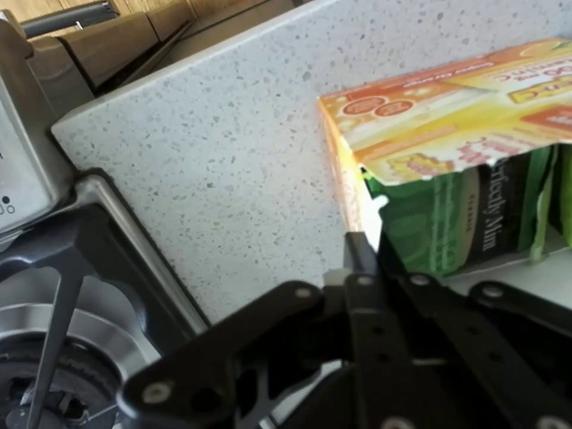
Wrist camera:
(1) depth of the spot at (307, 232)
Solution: about 30.7 cm
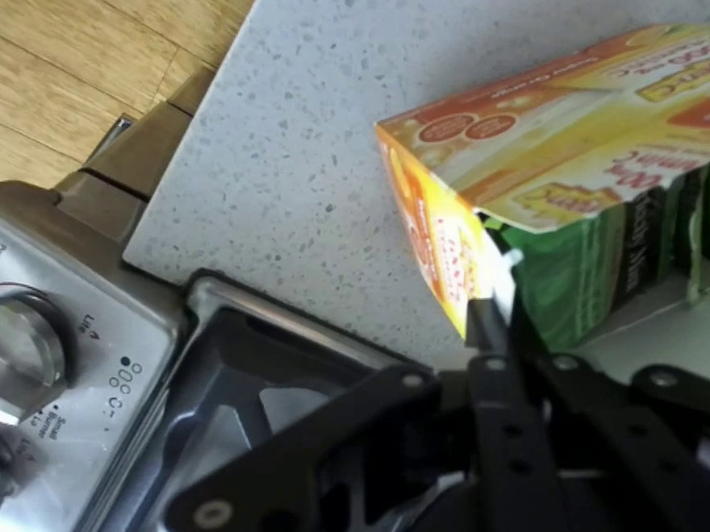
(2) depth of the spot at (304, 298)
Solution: about 29.7 cm
